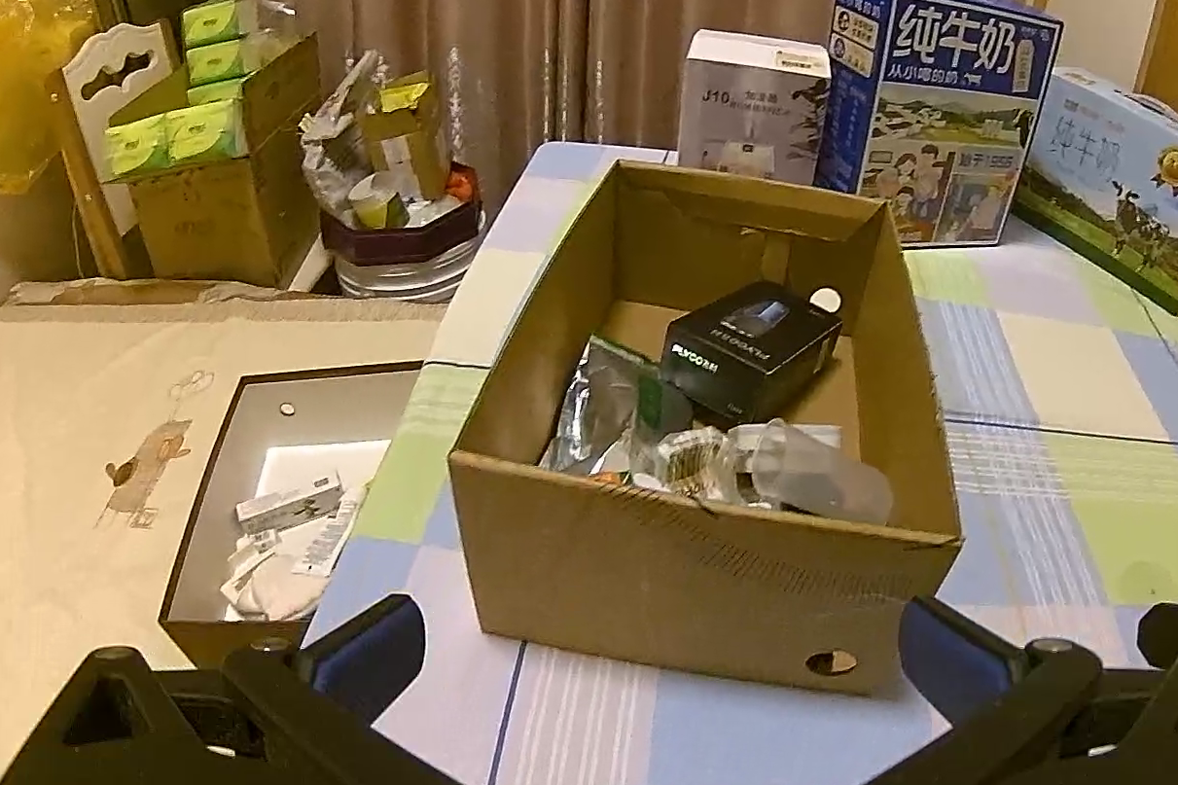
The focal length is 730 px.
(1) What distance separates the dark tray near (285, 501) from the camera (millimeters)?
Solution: Close to 713 millimeters.
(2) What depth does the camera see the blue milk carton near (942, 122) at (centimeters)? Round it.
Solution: Looks like 63 centimeters.
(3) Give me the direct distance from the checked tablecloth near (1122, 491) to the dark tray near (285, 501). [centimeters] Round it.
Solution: It comes to 80 centimeters.
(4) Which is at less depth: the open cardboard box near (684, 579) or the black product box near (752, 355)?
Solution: Pretty sure it's the open cardboard box.
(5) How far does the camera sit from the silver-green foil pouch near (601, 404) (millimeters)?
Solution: 456 millimeters from the camera.
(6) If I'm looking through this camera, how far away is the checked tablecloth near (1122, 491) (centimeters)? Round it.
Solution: The depth is 49 centimeters.
